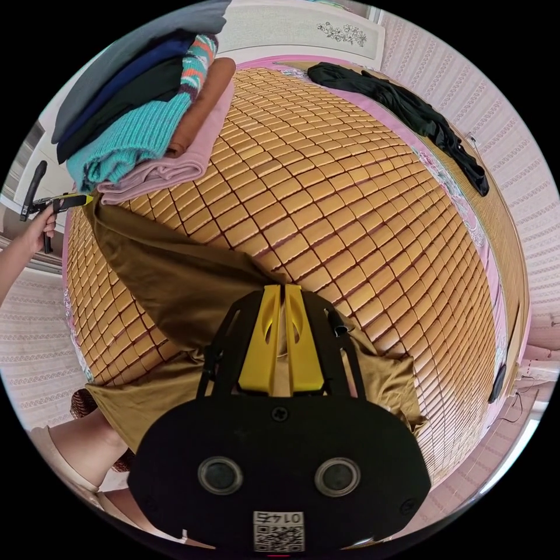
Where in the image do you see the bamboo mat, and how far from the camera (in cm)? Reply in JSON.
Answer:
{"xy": [350, 192], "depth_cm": 27.5}

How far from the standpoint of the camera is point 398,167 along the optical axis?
0.952ft

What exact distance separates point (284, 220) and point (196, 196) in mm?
179

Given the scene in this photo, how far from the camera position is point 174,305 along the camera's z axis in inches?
9.82

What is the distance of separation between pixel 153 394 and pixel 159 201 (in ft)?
1.32

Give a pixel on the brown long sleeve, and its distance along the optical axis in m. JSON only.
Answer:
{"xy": [170, 273], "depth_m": 0.248}

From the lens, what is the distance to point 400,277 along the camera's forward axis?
0.26m

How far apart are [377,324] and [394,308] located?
0.150ft

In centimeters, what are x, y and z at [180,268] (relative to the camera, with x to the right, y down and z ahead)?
(-16.7, -2.7, 24.8)

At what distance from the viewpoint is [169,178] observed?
0.25 meters

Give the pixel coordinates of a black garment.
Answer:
(409, 110)

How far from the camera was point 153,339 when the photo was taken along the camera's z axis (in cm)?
23.9

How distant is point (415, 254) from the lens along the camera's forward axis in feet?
0.86

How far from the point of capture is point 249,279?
24.8 cm

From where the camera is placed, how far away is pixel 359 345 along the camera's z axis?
0.24m

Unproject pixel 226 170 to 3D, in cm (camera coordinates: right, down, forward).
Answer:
(-10.5, -23.0, 27.2)

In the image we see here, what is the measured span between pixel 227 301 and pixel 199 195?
0.694ft
